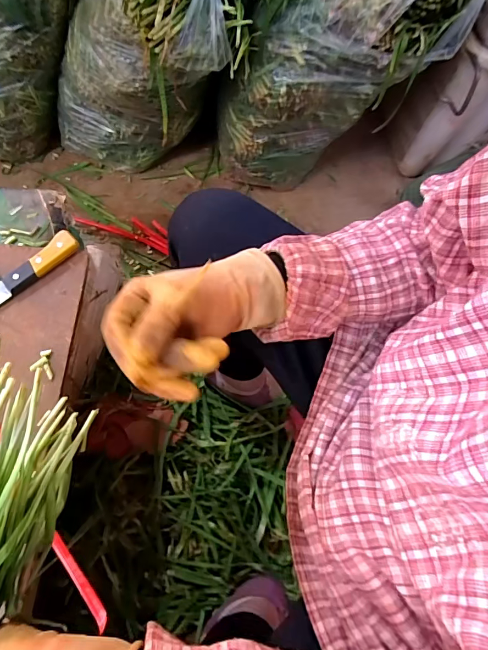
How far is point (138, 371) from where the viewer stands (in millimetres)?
245

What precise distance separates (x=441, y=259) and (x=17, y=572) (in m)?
0.382

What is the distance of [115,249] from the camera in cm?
87.2

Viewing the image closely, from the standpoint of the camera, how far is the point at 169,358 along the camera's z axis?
10.47 inches

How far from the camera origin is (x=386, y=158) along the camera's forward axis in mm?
1078

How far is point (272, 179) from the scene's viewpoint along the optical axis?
2.998 ft

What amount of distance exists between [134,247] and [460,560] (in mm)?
789

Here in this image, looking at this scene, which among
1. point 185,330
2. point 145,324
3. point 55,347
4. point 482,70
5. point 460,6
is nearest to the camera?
point 145,324

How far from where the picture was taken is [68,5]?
62.6 centimetres

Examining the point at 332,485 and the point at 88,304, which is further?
the point at 88,304

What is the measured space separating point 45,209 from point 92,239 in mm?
408

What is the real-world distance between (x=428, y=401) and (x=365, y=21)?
1.954ft

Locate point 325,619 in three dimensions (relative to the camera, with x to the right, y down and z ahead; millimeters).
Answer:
(59, 235, 375)

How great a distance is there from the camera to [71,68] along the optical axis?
0.691 metres

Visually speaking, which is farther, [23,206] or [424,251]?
[23,206]

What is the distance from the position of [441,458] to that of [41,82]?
38.02 inches

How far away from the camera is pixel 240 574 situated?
27.80 inches

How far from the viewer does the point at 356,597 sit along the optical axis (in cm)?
34.7

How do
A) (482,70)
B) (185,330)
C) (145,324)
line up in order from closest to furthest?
(145,324) → (185,330) → (482,70)

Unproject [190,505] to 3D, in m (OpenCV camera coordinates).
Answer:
(-0.093, 0.274, 0.649)

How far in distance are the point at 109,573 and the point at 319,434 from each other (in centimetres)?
44.0

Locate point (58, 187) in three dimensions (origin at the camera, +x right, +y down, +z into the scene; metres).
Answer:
(-0.477, -0.354, 0.888)
